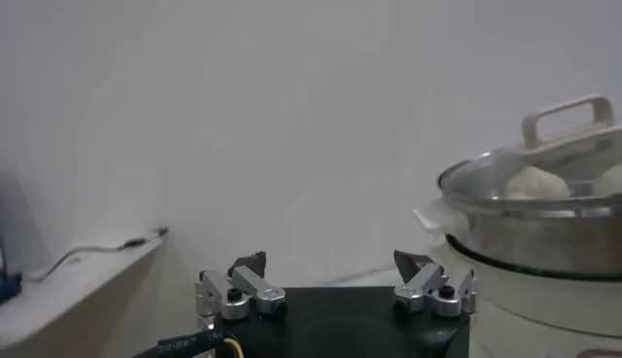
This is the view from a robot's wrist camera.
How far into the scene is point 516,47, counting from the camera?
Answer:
Approx. 626 mm
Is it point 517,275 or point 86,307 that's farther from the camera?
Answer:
Point 86,307
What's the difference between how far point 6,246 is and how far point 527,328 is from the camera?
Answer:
Approx. 386 mm
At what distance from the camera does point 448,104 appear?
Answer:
Approx. 645 mm
